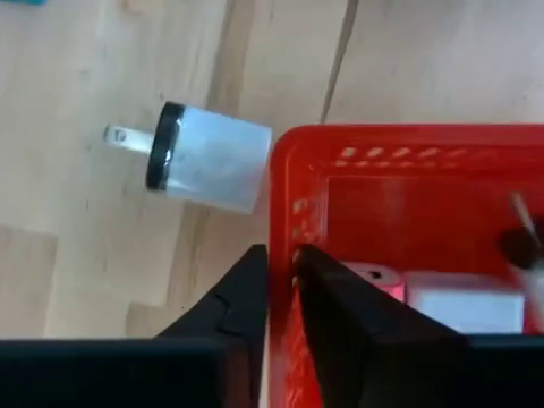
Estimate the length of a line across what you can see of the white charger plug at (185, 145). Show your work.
Real size ≈ 2.8 cm
Edges: (173, 196), (195, 108)
Size in pixels = sqrt((195 - 173)^2 + (196 - 108)^2) = 91 px
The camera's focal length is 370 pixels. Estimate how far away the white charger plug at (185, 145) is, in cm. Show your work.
Distance = focal length * real size / size in pixels = 370 * 2.8 / 91 = 11.4 cm
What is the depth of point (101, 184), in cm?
13.9
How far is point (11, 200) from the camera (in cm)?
13.7
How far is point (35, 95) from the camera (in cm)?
13.4
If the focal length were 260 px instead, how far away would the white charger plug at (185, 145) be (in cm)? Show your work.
Distance = focal length * real size / size in pixels = 260 * 2.8 / 91 = 8.0 cm
